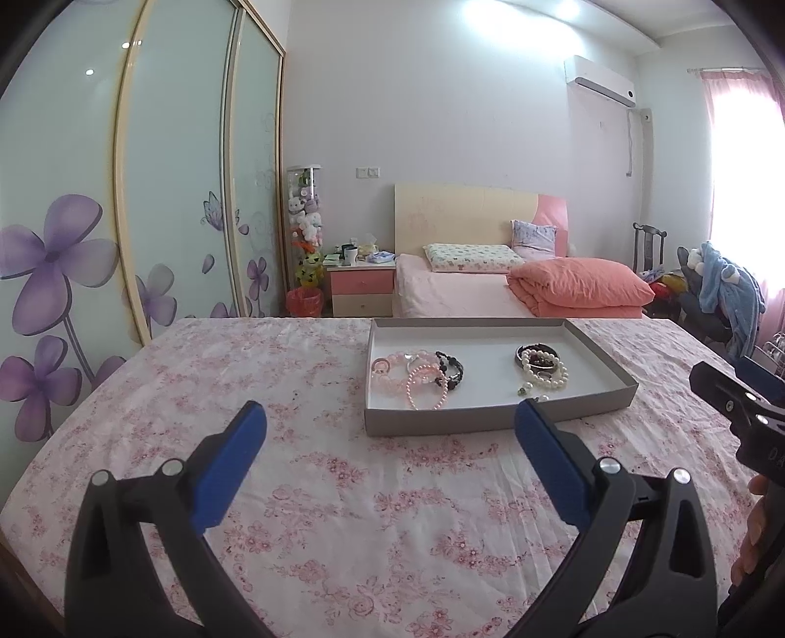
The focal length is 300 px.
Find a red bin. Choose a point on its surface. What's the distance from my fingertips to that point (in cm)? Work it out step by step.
Where the fingertips would meet: at (390, 398), depth ≈ 13.1 cm
Red bin: at (304, 301), depth ≈ 195.3 cm
Forward = object depth - fingertip depth = 195.3 - 13.1 = 182.2 cm
Right of the fingertips ≈ -57.6 cm
Down from the fingertips ≈ -16.2 cm
Distance = sqrt(forward^2 + right^2 + down^2) = sqrt(182.2^2 + (-57.6)^2 + (-16.2)^2) = 191.8 cm
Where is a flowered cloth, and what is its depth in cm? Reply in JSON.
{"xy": [344, 491], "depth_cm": 21.5}
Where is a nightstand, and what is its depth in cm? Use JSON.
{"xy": [362, 284], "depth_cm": 206.5}
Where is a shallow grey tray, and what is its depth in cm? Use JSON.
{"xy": [442, 423], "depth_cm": 26.6}
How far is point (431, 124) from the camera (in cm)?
195.6
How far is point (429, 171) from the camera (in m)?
2.108
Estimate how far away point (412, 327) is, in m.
0.453
